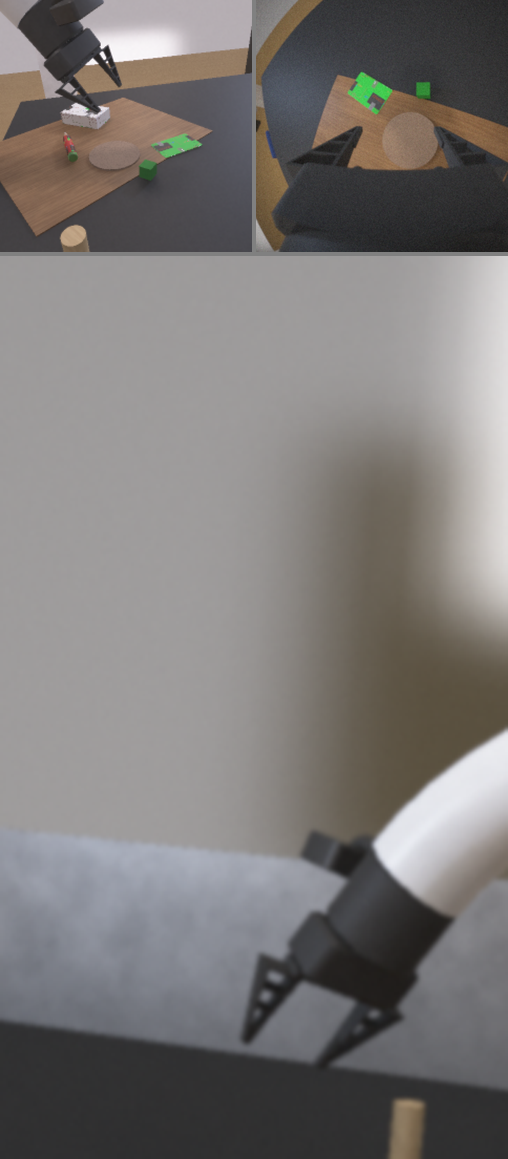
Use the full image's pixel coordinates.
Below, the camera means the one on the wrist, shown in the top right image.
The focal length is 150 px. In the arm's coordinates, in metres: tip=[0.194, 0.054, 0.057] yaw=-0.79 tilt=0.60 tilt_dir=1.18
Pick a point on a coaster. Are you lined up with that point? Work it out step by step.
Coaster: pixel (409, 140)
Spot straight below the gripper: (417, 133)
Offset right in the picture ≈ -0.012 m
Offset up in the picture ≈ -0.012 m
Picture right, in the arm's axes = (cos(yaw), sin(yaw)) = (cos(-0.79), sin(-0.79)) = (0.704, -0.710)
Picture up, in the arm's axes = (-sin(yaw), cos(yaw)) = (0.710, 0.704)
Move = offset right × picture right + offset up × picture up = -0.012 × (0.704, -0.710) + (-0.012) × (0.710, 0.704) = (-0.017, 0.000) m
New position = tip + move = (0.194, 0.054) + (-0.017, 0.000) = (0.177, 0.054) m
Length of the move = √((-0.017)² + 0.000²) = 0.017 m
Lined up (within 0.02 m)? 0.017 < 0.02, so yes
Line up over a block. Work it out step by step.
Block: pixel (423, 90)
Spot straight below the gripper: (417, 133)
Offset right in the picture ≈ 0.016 m
Offset up in the picture ≈ 0.067 m
Picture right, in the arm's axes = (cos(yaw), sin(yaw)) = (cos(-0.79), sin(-0.79)) = (0.704, -0.710)
Picture up, in the arm's axes = (-sin(yaw), cos(yaw)) = (0.710, 0.704)
Move = offset right × picture right + offset up × picture up = 0.016 × (0.704, -0.710) + 0.067 × (0.710, 0.704) = (0.059, 0.036) m
New position = tip + move = (0.194, 0.054) + (0.059, 0.036) = (0.253, 0.090) m
Length of the move = √(0.059² + 0.036²) = 0.069 m
Lined up already (within 0.02 m)? 0.069 ≥ 0.02, so no
